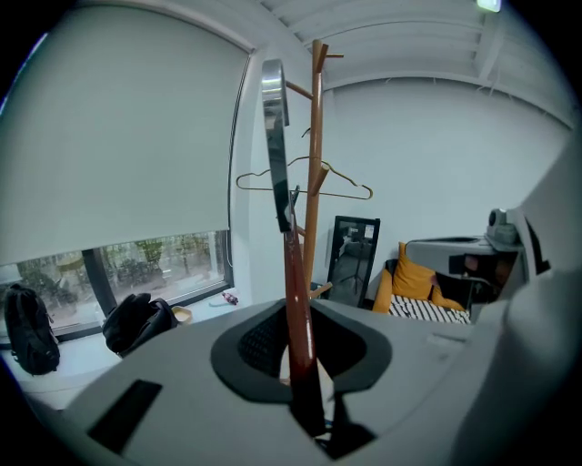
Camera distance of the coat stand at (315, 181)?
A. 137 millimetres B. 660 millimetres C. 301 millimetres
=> C. 301 millimetres
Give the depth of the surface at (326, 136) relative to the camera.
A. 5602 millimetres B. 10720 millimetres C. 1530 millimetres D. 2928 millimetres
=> C. 1530 millimetres
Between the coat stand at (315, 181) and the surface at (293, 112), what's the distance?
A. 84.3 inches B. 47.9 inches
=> B. 47.9 inches
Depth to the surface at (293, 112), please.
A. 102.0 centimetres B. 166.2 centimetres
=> A. 102.0 centimetres
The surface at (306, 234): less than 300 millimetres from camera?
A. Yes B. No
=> B. No
